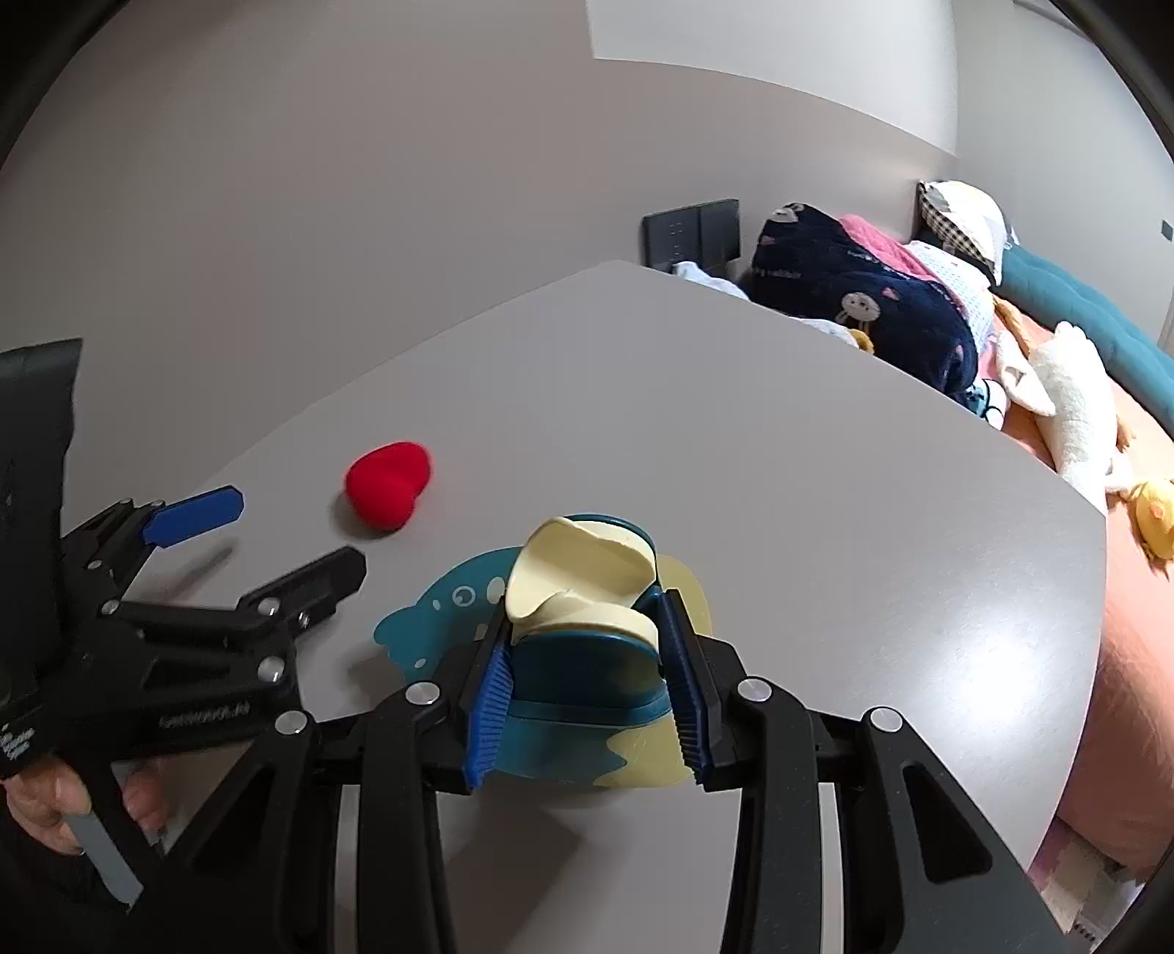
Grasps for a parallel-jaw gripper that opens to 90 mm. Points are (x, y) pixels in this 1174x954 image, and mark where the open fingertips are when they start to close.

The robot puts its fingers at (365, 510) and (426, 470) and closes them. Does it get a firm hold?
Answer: No

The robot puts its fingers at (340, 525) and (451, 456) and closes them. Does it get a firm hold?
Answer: Yes

